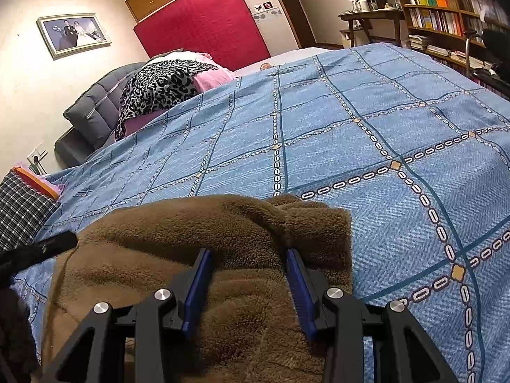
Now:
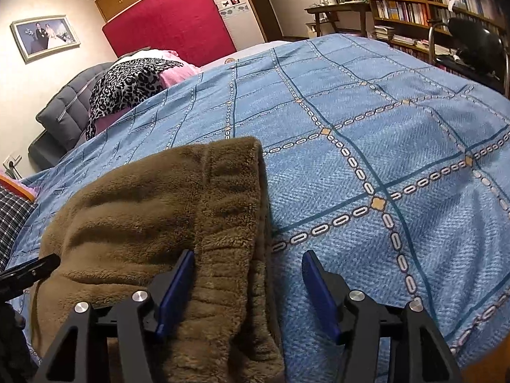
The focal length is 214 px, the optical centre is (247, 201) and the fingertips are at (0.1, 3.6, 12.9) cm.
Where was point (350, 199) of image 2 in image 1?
[432, 268]
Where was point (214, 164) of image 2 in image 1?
[293, 234]
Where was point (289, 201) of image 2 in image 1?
[364, 265]
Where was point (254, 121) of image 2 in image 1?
[307, 141]
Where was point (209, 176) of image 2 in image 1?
[286, 245]
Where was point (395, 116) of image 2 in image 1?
[466, 154]
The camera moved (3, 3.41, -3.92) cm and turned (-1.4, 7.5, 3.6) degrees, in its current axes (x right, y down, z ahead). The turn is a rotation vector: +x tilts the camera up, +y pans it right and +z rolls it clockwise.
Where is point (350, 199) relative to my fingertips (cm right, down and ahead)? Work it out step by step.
In image 1: (432, 268)
Lens distortion: too large to triangulate
Depth ~ 14.8 cm
Right of the camera ~ 7.8 cm
Down from the camera ~ -0.1 cm
Offset = (right, down, depth) - fingertips = (7.8, -0.1, 14.8) - (0.1, 3.6, 12.9) = (7.7, -3.7, 1.9) cm
If I closed now, would that point be between the fingertips? no
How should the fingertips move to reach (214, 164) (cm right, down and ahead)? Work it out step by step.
In image 1: (293, 234)
Lens distortion: small
With the camera's turn undone = (293, 234) rotated by (1.4, -7.5, -3.6) degrees = (266, 226)
Parallax in y = 226 - 164 = 62 px
Pixels from centre = 226 - 201 = 25 px
Depth = (focal length * move down - pixels from centre * move ahead) / parallax = (214 * 3.41 - 25 * (-3.92)) / 62 = (729.74 - (-98)) / 62 = 827.74 / 62 = 13.4 cm
Right of the camera = (x - centre x) * depth / focal length = (214 - 247) * 13.4 / 214 = -2.1 cm
Down from the camera = (y - centre y) * depth / focal length = (164 - 201) * 13.4 / 214 = -2.3 cm
Offset = (right, down, depth) - fingertips = (-2.1, -2.3, 13.4) - (0.1, 3.6, 12.9) = (-2.2, -5.9, 0.5) cm
If I closed now, would that point be between the fingertips? no
